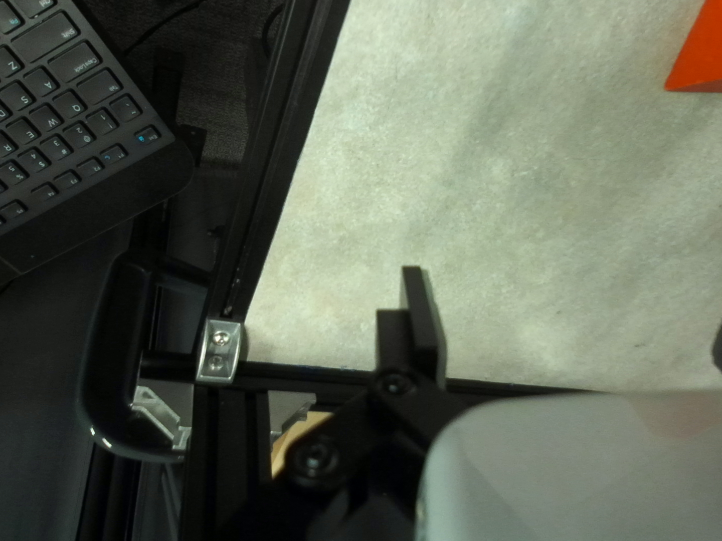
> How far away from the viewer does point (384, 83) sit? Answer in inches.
8.4
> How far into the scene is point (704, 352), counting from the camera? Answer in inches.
15.7
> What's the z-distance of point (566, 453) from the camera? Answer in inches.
2.9
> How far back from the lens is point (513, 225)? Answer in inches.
11.0
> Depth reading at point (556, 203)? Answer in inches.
10.8
